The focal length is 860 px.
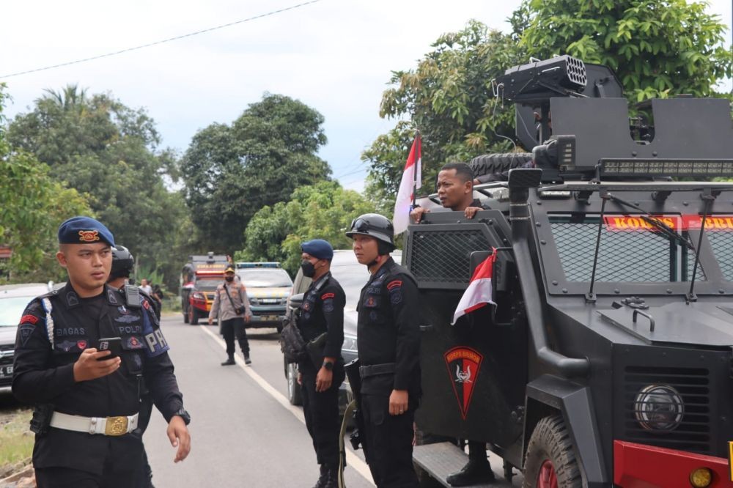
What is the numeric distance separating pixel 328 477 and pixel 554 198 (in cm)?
304

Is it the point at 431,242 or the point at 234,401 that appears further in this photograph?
the point at 234,401

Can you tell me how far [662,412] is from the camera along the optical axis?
12.7 ft

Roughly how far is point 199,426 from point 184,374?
4954 millimetres

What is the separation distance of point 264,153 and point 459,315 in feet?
120

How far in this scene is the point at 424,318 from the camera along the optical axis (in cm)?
599

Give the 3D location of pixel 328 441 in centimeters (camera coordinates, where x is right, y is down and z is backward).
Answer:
(-29, 154, -671)

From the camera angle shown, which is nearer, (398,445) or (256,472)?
(398,445)

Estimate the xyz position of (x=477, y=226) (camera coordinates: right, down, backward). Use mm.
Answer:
(715, -116, -5531)

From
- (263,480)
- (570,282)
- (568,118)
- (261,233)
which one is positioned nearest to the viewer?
(570,282)

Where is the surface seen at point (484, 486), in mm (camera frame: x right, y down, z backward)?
(766, 1568, -5562)

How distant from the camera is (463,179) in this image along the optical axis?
19.9 ft

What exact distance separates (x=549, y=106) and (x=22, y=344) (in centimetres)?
430

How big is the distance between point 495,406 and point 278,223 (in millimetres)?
28030

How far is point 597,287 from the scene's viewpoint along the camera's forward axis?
15.3ft

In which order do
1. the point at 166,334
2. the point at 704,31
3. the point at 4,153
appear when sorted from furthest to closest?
the point at 166,334 → the point at 4,153 → the point at 704,31

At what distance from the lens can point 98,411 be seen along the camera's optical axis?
3.79 metres

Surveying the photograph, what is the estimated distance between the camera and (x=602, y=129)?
18.9ft

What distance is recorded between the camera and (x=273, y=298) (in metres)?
21.8

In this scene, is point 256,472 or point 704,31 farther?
point 704,31

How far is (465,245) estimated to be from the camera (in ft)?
18.7

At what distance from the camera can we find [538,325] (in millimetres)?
4582

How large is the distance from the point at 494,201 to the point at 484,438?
5.18ft
